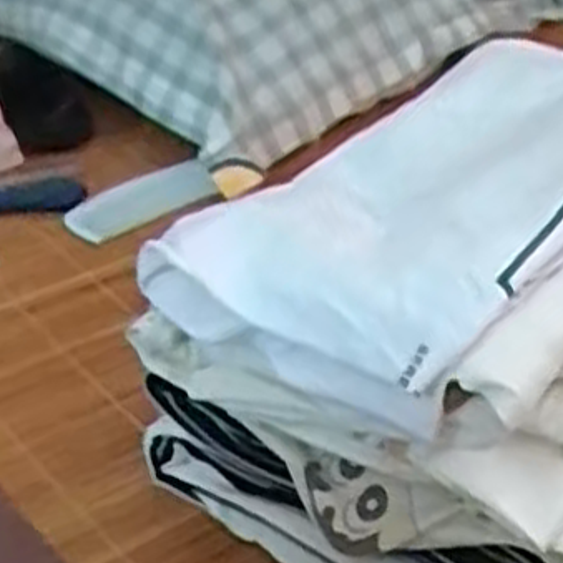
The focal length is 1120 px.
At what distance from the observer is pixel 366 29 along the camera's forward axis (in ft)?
2.877

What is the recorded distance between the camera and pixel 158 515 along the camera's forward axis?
21.45 inches

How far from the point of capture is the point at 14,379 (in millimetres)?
623

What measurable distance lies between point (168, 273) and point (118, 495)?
0.144m

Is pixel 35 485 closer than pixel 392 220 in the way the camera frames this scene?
No

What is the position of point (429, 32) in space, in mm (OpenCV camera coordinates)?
(116, -194, 892)

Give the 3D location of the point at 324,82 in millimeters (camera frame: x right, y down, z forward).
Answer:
(32, -145, 836)

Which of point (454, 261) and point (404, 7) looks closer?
point (454, 261)

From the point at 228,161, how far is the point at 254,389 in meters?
0.318

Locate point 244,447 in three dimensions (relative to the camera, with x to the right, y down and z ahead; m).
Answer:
(-0.017, 0.077, 0.518)

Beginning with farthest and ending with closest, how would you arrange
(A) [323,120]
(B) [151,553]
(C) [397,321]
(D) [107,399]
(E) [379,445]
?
(A) [323,120]
(D) [107,399]
(B) [151,553]
(E) [379,445]
(C) [397,321]

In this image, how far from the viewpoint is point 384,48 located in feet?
2.877

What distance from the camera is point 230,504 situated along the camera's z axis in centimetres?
52.3

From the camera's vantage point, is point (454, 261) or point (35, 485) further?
point (35, 485)

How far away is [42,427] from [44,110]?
32.1cm

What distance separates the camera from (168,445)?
550 millimetres

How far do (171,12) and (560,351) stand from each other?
53.9cm

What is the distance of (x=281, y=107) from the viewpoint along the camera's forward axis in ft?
2.656

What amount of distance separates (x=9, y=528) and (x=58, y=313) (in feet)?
0.558

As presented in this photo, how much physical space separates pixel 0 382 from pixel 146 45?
1.028 ft

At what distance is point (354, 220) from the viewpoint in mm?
454

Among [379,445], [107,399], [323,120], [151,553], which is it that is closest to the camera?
[379,445]

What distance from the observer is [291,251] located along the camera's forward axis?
439 millimetres
